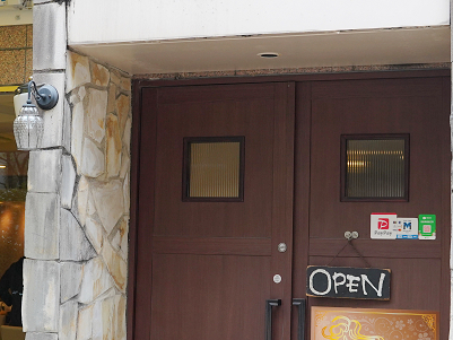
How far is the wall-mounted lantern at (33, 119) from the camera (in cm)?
479.1
